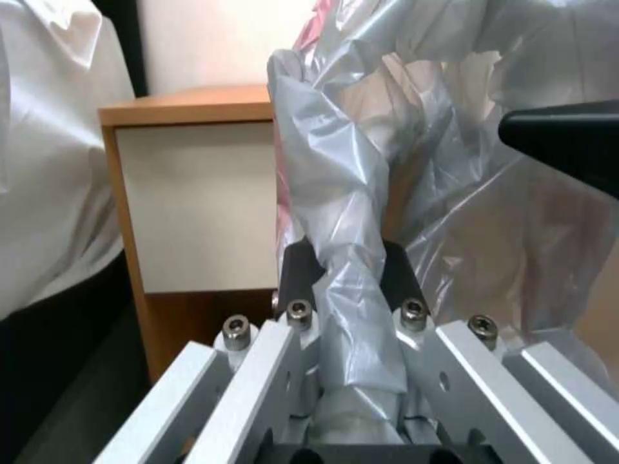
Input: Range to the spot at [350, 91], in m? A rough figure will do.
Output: 0.13
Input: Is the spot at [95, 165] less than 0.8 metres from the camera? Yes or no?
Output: Yes
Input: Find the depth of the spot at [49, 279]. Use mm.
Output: 323
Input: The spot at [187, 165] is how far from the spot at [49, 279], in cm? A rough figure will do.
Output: 17
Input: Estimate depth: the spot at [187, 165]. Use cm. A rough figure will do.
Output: 33
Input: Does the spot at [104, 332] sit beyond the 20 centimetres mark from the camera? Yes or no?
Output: Yes
